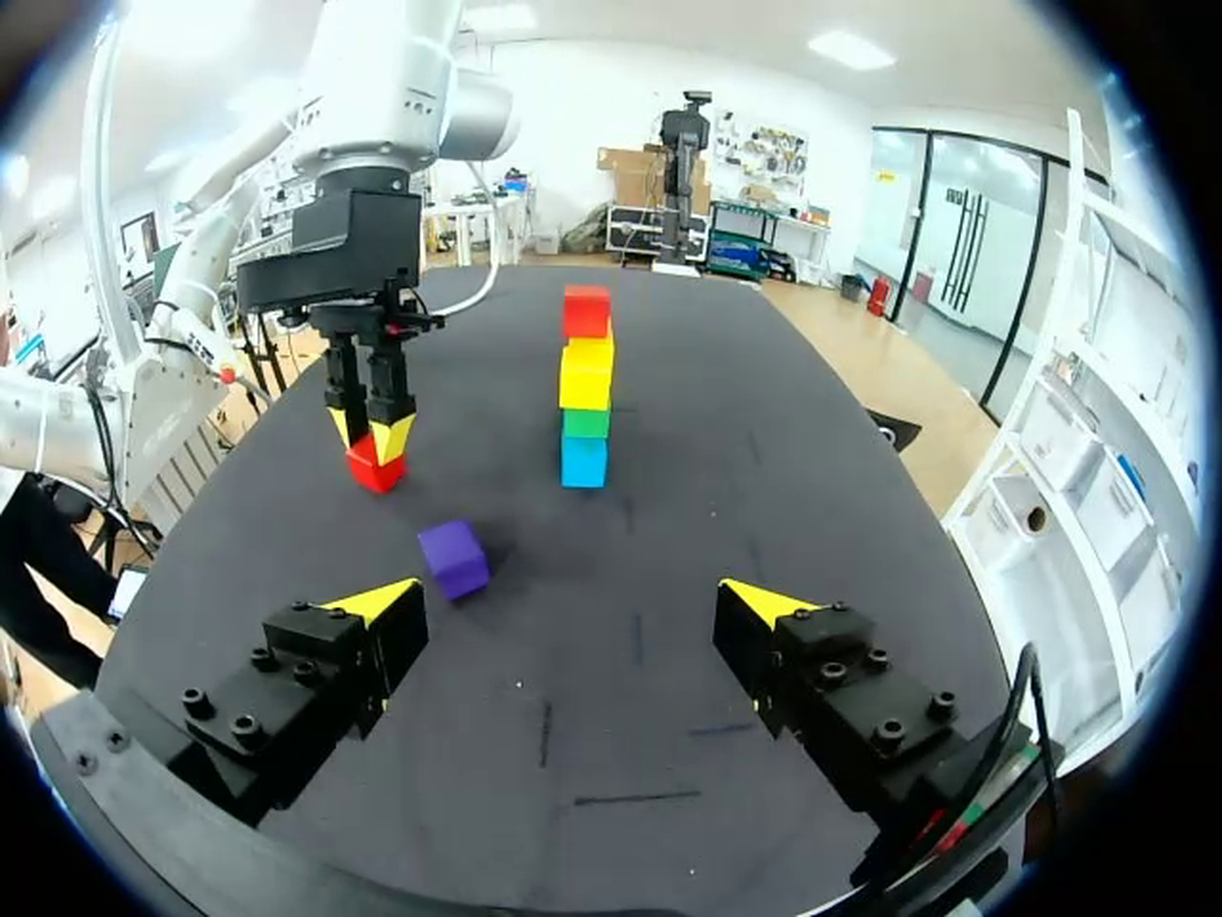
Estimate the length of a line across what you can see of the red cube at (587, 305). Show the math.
Actual size ≈ 3.4 cm
Edges: (587, 287), (587, 337)
Apparent size = 337 - 287 = 50 px
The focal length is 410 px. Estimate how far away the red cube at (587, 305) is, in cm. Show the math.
Depth = focal length * actual size / apparent size = 410 * 3.4 / 50 = 27.9 cm
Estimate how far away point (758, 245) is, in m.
3.311
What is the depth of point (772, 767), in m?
0.132
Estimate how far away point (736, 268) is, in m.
3.340
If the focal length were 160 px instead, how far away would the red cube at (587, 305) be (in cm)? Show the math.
Depth = focal length * actual size / apparent size = 160 * 3.4 / 50 = 10.9 cm
